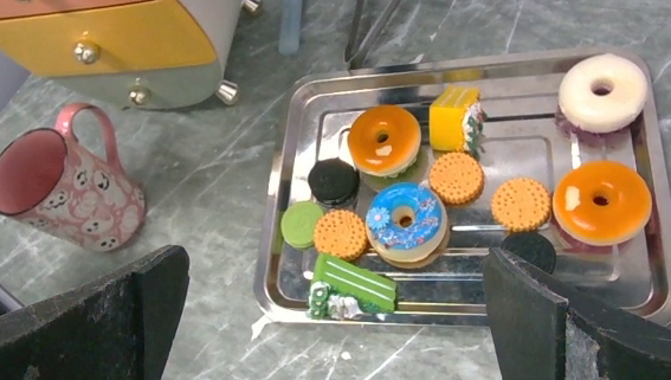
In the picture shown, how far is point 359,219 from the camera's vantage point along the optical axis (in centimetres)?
46.3

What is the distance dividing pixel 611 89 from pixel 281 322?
35.1 cm

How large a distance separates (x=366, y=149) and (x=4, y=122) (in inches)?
20.54

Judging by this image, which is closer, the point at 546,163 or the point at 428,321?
the point at 428,321

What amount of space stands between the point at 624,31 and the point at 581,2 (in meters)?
0.05

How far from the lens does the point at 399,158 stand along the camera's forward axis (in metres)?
0.45

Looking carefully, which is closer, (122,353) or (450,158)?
(122,353)

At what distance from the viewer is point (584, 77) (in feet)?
1.41

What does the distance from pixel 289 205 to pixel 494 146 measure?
20.2 cm

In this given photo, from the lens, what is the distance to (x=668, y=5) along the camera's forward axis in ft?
1.54

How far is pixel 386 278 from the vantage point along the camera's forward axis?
1.433ft

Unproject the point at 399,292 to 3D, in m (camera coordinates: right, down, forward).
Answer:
(0.055, 0.088, 0.437)

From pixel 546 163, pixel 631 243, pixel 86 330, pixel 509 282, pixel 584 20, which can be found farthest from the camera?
pixel 584 20

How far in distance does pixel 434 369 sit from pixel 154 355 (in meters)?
0.32

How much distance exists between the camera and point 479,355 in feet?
1.31

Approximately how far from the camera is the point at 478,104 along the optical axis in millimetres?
452

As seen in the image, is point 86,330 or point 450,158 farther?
point 450,158

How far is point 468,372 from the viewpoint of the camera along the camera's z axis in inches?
15.60

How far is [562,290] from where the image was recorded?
10.3 cm

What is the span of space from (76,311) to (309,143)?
44.0 cm

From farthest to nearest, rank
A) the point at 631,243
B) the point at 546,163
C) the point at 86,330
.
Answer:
the point at 546,163 > the point at 631,243 > the point at 86,330

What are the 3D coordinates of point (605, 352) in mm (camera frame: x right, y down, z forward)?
(41, 24, 75)

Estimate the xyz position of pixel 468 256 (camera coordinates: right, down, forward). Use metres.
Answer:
(0.113, 0.056, 0.432)
